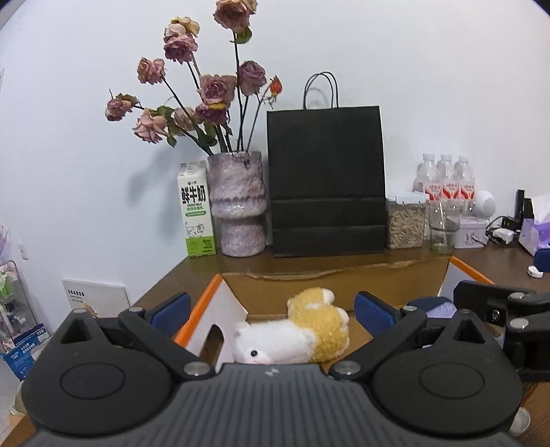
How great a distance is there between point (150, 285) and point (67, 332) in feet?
2.693

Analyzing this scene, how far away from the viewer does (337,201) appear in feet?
1.766

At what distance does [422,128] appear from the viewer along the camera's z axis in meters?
0.567

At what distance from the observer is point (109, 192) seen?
0.731 meters

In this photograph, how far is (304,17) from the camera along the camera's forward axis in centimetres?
52.5

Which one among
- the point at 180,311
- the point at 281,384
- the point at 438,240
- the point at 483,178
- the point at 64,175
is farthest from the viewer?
the point at 64,175

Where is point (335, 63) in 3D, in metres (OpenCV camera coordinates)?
(0.163, -0.436, 0.556)

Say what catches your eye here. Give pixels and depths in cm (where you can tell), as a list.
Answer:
- milk carton (196, 213): 60.1 cm
- black paper bag (327, 179): 53.2 cm
- open cardboard box (344, 279): 31.8 cm
- glass (443, 227)

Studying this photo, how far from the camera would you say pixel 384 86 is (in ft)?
1.817

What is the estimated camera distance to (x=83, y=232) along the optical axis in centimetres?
78.8

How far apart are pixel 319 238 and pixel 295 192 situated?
0.113m

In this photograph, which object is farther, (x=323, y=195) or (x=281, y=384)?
(x=323, y=195)

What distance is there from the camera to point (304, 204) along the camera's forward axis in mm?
550

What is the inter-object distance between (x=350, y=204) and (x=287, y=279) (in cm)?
28.4

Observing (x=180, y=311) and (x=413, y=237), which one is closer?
(x=180, y=311)

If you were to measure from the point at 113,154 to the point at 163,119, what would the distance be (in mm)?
380

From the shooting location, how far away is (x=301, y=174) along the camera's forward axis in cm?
53.9

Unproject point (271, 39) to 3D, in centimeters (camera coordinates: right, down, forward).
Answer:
(-0.4, -51.6, 55.6)
